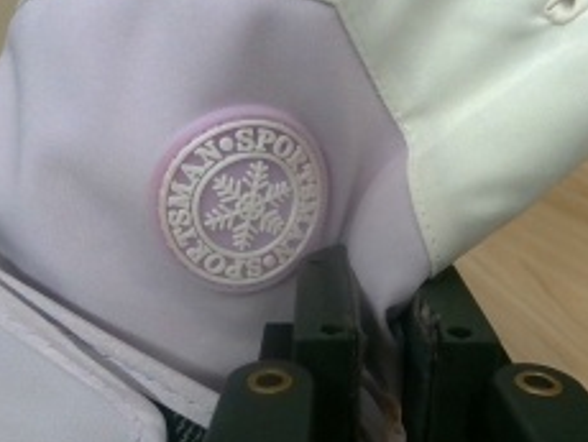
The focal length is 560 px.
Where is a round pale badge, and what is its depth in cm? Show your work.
Pixel: (244, 190)
Edge pixels: (162, 187), (322, 210)
Size in the image = √((322 − 162)² + (210 − 187)²) = 162 px
Actual size ≈ 2.6 cm
Depth = focal length × actual size ÷ size in the image = 560 × 2.6 ÷ 162 = 9.0 cm
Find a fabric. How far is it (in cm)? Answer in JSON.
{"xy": [239, 116], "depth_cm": 8.4}
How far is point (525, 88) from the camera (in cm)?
8.4
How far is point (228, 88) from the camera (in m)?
0.083
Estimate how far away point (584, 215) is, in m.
0.276
